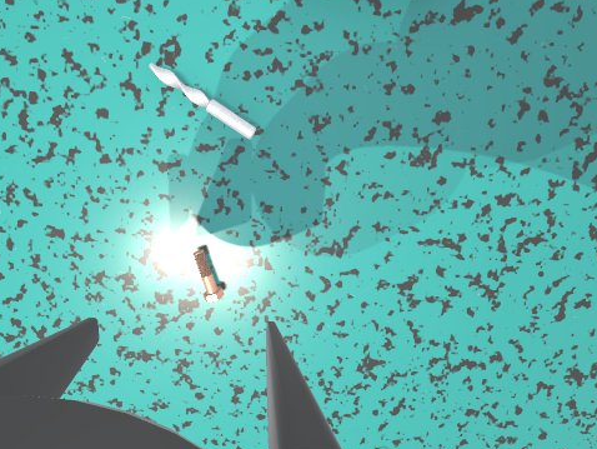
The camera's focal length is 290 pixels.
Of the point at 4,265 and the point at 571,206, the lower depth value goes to the point at 4,265.
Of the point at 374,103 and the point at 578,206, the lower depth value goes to the point at 374,103.
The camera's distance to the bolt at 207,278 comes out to 0.187 m.
